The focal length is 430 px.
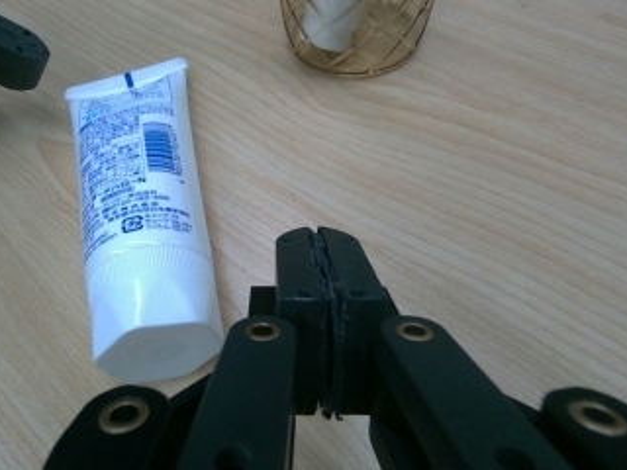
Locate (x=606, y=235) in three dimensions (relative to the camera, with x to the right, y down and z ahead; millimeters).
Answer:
(104, 0, 161)

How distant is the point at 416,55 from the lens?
0.709 feet

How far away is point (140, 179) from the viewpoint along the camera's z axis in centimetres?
13.7

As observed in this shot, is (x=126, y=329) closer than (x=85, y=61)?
Yes

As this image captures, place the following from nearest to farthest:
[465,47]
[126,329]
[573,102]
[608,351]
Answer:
[126,329], [608,351], [573,102], [465,47]

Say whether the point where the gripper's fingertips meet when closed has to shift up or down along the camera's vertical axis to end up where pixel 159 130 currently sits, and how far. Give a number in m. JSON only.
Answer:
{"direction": "up", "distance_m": 0.046}

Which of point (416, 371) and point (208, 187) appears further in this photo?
point (208, 187)

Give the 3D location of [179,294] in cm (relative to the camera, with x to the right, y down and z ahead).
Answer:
(-3.9, 1.7, 12.1)

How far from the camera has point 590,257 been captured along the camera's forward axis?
6.15 inches

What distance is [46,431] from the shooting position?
126 millimetres

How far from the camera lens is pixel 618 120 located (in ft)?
0.621

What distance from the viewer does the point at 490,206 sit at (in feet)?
0.552

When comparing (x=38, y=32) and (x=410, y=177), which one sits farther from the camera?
(x=38, y=32)

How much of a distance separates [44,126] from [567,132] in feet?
0.786

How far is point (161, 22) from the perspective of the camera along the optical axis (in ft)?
0.793

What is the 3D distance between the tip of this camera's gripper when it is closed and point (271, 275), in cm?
4.5

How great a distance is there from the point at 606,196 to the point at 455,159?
0.182 ft

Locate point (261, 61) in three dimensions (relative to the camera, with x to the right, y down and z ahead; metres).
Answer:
(-0.027, -0.090, 0.218)

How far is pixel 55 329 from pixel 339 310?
0.118 meters

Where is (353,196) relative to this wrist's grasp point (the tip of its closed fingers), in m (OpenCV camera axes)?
(0.016, -0.022, 0.059)

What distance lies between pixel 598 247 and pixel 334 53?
13.3 centimetres

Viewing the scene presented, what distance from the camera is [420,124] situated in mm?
192

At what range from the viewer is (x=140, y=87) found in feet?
0.609

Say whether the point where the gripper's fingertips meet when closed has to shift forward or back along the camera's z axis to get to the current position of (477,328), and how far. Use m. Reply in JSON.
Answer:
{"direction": "forward", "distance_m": 0.031}

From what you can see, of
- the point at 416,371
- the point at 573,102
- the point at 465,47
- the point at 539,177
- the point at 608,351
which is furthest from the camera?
the point at 465,47

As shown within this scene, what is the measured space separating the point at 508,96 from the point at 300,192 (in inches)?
4.17
